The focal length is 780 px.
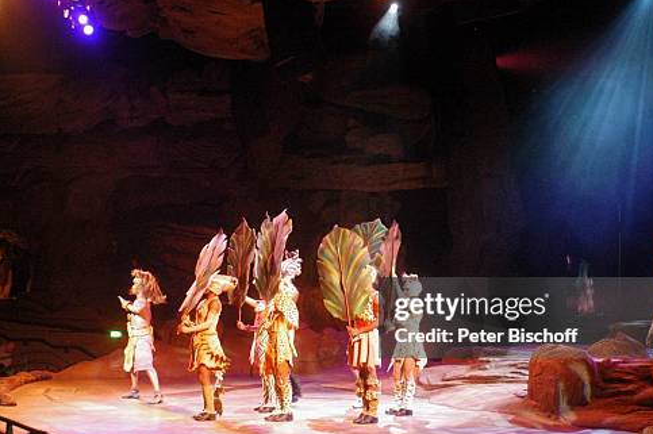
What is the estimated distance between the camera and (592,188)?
65.7 ft

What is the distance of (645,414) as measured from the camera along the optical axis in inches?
341

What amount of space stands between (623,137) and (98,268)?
12.7m

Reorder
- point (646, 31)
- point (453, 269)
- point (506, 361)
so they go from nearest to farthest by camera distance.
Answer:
point (506, 361), point (646, 31), point (453, 269)

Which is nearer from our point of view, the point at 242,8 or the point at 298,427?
the point at 298,427

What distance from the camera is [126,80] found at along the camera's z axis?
55.7ft

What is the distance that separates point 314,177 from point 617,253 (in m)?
8.08

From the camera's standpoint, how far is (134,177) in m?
18.4

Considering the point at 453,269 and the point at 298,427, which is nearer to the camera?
the point at 298,427

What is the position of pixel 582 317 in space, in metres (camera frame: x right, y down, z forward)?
(6.52, 2.56, 20.04)

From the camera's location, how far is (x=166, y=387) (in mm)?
12593

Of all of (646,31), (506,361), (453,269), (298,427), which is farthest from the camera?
(453,269)

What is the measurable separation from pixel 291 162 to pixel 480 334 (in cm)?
589

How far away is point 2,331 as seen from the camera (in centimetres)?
1651

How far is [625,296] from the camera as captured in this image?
1989 centimetres

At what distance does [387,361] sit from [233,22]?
757 centimetres

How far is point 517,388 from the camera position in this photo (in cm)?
1065

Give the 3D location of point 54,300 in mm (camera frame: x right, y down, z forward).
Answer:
(-6049, 1865, 17140)

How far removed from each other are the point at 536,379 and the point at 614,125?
10700mm

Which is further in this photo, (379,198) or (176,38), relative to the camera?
(379,198)

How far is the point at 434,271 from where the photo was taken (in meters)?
20.1

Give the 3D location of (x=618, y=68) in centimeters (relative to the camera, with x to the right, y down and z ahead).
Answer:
(629, -320, 1701)

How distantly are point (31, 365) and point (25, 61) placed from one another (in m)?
6.46
